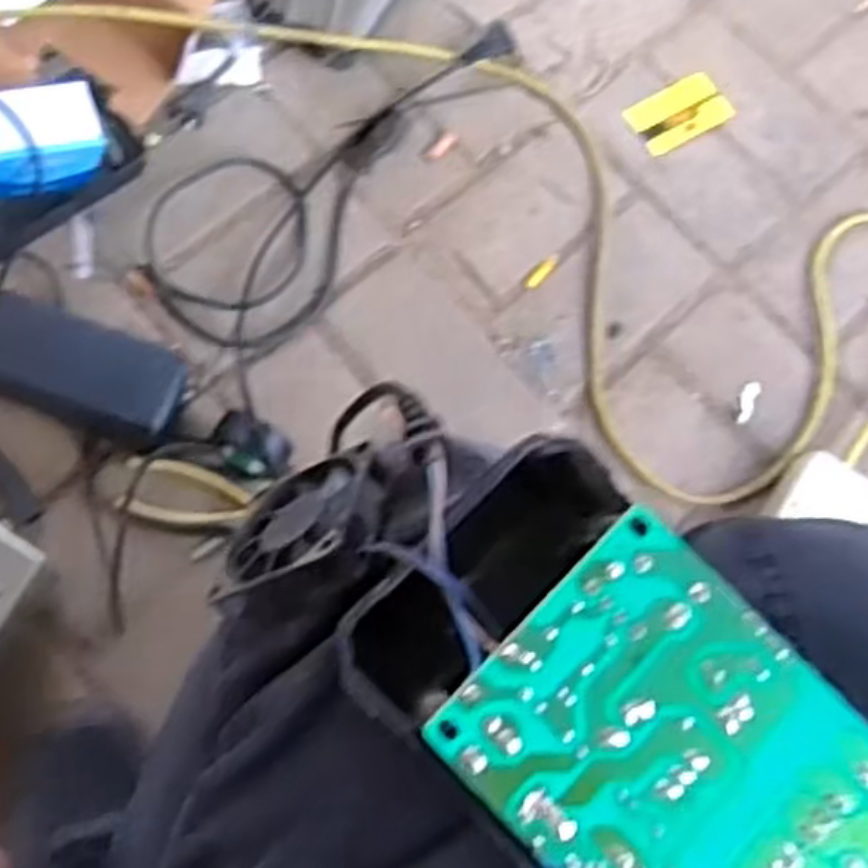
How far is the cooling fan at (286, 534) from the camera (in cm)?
35.7
